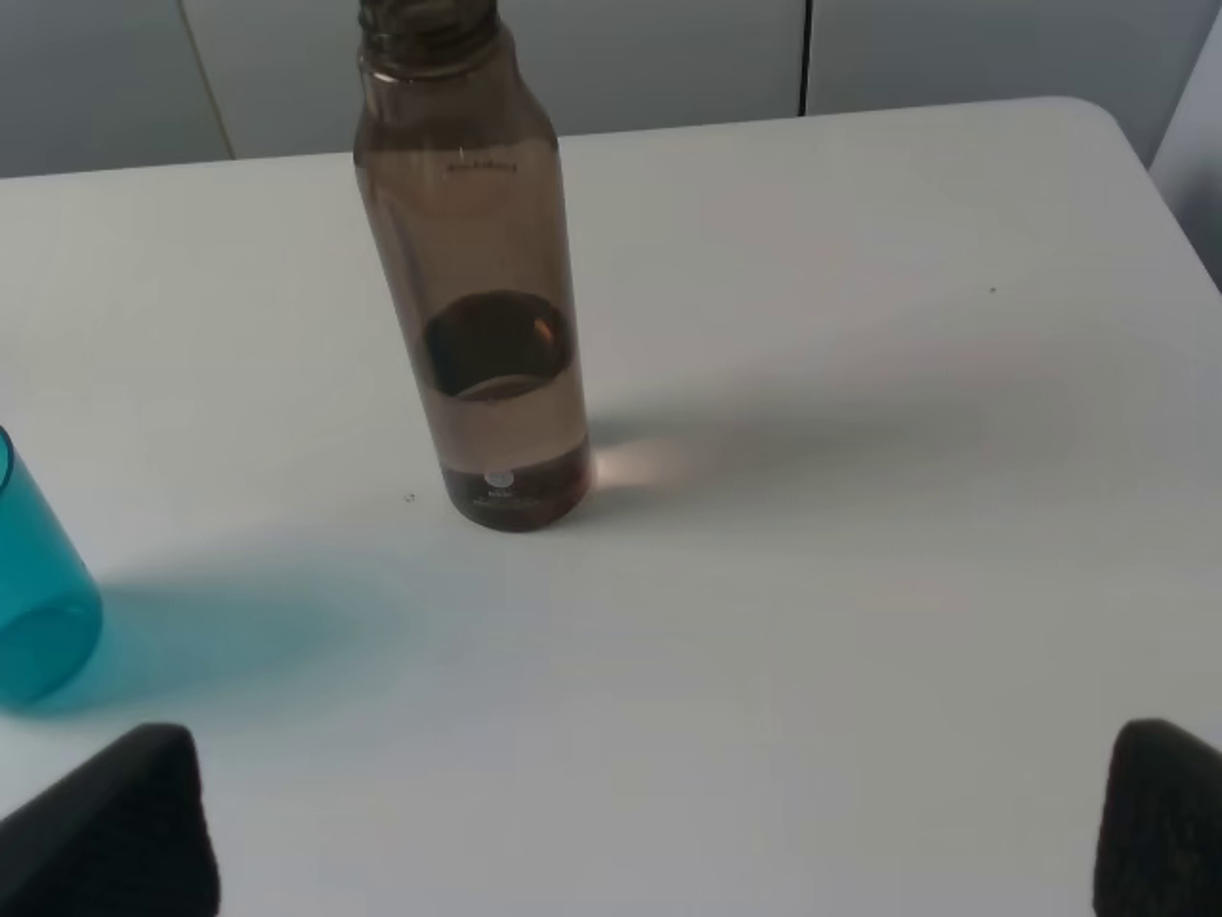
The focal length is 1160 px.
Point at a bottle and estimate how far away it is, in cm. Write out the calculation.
Position in the image: (480, 287)
Endpoints: (386, 273), (568, 250)
Apparent size = √((568 - 386)² + (273 - 250)²) = 183 px
True size ≈ 5.2 cm
Distance from the camera = focal length × true size / apparent size = 1160 × 5.2 / 183 = 33.0 cm
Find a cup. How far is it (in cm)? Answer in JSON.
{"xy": [35, 583], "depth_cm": 34.9}
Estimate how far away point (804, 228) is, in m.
0.521
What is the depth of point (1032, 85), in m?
0.686
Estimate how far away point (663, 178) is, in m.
0.553
